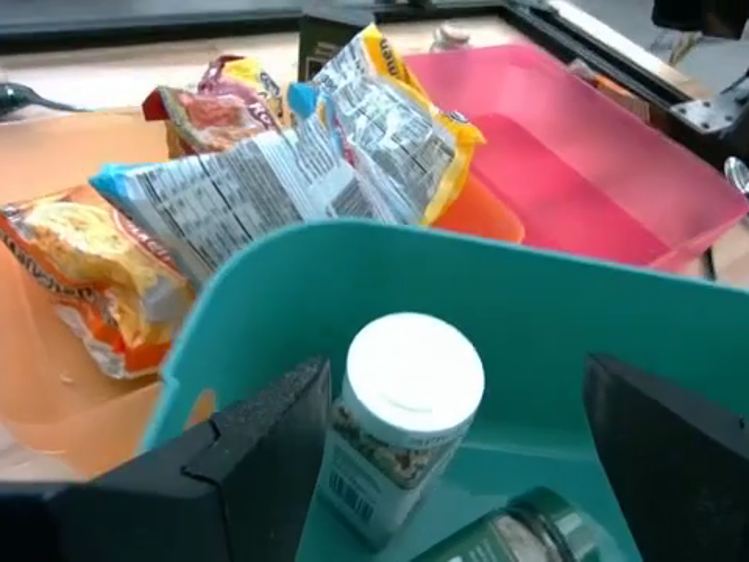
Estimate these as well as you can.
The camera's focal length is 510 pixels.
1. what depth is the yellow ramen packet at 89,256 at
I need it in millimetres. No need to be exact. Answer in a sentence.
The yellow ramen packet at 89,256 appears at a camera distance of 230 mm.
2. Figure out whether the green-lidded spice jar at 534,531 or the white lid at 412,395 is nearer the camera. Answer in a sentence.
Of the white lid at 412,395 and the green-lidded spice jar at 534,531, the one in front from the camera's view is the white lid.
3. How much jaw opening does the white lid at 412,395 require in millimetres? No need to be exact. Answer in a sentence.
The white lid at 412,395 measures 44 mm across.
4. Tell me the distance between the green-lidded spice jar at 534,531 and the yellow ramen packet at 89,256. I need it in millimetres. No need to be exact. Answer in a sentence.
In the real scene, the green-lidded spice jar at 534,531 and the yellow ramen packet at 89,256 are separated by 225 mm, point to point.
